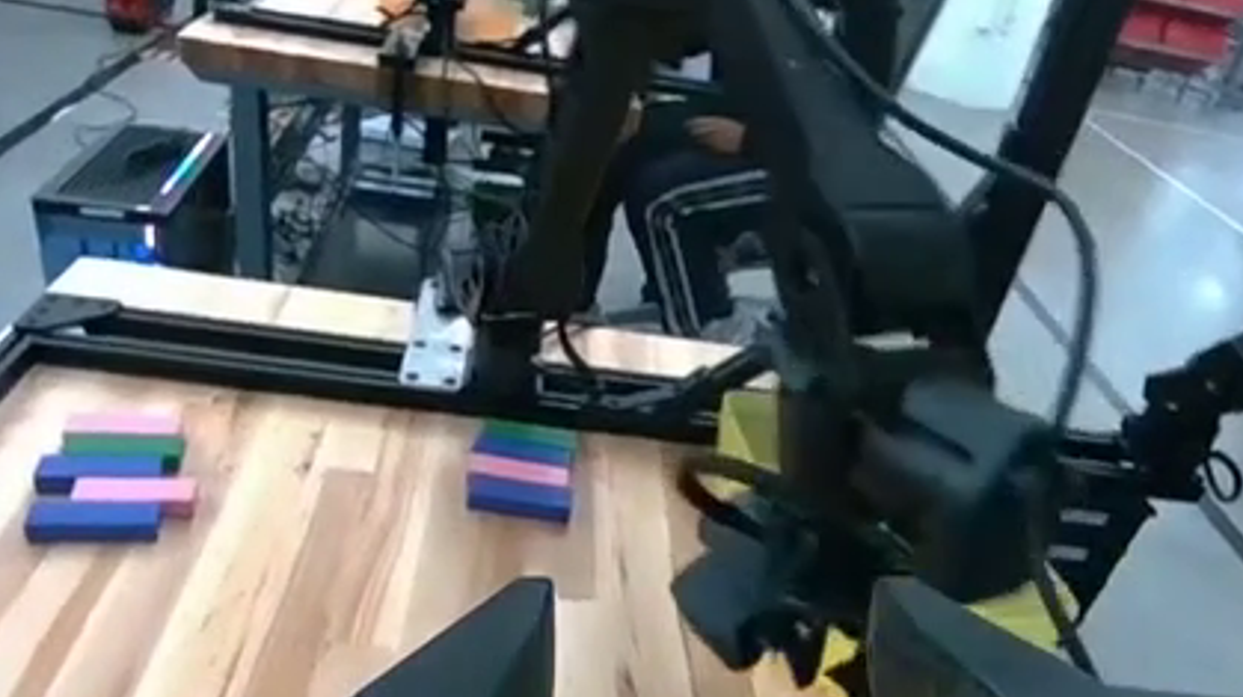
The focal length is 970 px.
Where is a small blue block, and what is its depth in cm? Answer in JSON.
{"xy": [66, 523], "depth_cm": 59.4}
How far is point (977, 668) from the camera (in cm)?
8.1
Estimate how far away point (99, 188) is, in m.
1.744
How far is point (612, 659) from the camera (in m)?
0.598
